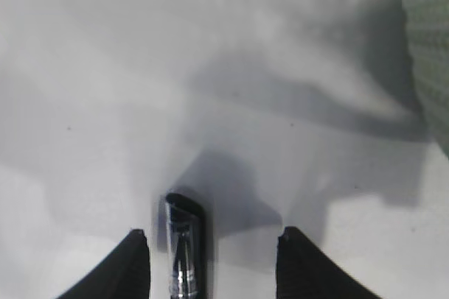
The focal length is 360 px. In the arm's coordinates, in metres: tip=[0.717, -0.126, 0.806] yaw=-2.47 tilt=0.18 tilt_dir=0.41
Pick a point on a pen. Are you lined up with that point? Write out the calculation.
Pen: pixel (186, 215)
Going straight down, the gripper lands at: (211, 235)
Gap right in the image ≈ -0.008 m
Gap up in the image ≈ 0.009 m
Image right, in the arm's axes = (cos(yaw), sin(yaw)) = (cos(-2.47), sin(-2.47)) = (-0.783, -0.622)
Image up, in the arm's axes = (-sin(yaw), cos(yaw)) = (0.622, -0.783)
Move = gap right × image right + gap up × image up = -0.008 × (-0.783, -0.622) + 0.009 × (0.622, -0.783) = (0.012, -0.002) m
Target = tip + move = (0.717, -0.126) + (0.012, -0.002) = (0.729, -0.128) m
Distance to move = √(0.012² + (-0.002)²) = 0.012 m
Lined up (within 0.02 m)? 0.012 < 0.02, so yes
